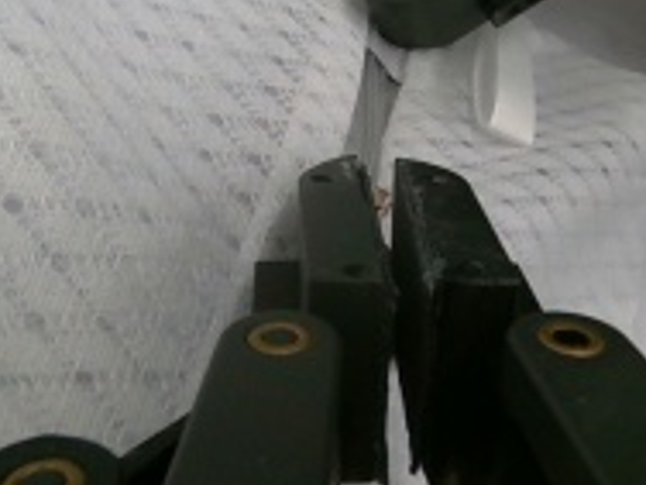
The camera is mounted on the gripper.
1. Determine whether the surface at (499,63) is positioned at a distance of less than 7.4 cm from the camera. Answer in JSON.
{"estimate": false}
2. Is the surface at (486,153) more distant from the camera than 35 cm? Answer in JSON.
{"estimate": false}
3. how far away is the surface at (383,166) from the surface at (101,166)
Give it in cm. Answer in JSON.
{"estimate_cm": 5.1}
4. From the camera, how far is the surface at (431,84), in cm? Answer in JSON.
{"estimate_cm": 15.3}
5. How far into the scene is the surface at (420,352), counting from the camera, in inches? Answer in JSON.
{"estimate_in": 3.2}
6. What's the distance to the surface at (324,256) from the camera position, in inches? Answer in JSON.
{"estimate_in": 3.3}
